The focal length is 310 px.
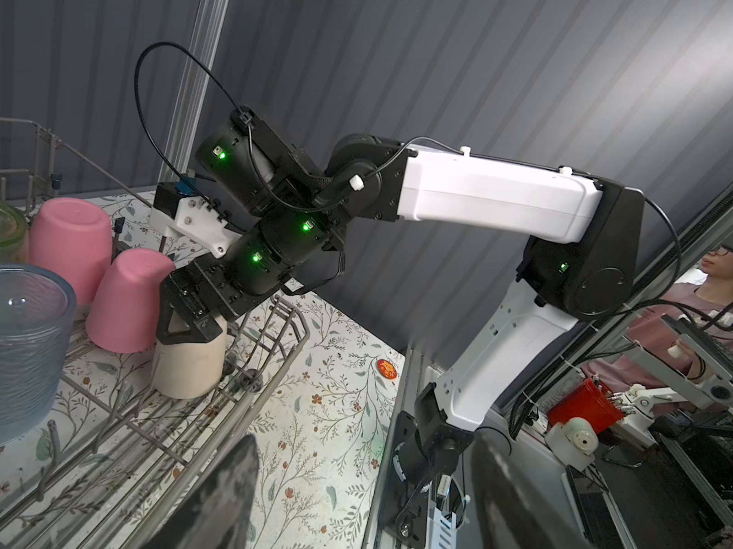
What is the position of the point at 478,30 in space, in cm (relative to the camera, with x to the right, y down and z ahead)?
(19.8, -40.3, 54.7)

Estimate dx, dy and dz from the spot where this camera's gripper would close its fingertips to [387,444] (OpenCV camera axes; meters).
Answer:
(0.037, 0.218, 0.424)

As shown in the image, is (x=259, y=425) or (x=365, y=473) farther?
(x=365, y=473)

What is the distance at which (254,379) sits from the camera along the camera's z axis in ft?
1.429

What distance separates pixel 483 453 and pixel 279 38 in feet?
2.526

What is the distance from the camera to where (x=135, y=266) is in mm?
337

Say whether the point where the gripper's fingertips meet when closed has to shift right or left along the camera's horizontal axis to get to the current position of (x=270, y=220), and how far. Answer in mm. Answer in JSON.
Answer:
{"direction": "left", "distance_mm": 85}

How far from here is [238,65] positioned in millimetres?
670

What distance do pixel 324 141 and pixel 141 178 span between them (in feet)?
1.492

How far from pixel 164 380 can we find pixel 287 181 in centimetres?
25.4

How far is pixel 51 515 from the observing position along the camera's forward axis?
269 millimetres

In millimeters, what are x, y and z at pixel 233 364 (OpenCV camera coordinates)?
(-194, 123, 445)

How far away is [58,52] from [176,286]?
49.1 cm

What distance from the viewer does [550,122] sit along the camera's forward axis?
0.565 metres

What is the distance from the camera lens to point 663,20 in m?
0.489

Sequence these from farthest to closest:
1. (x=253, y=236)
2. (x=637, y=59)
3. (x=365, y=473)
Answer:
(x=637, y=59) > (x=365, y=473) > (x=253, y=236)

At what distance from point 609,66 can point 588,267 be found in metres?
0.442

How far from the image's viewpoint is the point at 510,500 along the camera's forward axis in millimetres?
68

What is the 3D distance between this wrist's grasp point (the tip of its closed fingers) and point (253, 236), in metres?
0.236

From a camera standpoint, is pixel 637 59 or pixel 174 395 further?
pixel 637 59

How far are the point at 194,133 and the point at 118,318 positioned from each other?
0.569 metres

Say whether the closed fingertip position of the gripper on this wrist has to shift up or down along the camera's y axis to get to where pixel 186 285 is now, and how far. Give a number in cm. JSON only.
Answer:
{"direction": "up", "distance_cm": 4.1}

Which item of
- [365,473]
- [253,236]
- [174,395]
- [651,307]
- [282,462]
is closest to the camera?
[253,236]

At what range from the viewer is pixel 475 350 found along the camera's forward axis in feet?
1.313

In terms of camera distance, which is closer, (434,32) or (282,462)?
(282,462)

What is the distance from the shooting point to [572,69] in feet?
1.751

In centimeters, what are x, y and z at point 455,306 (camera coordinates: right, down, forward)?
(20.6, 7.1, 71.8)
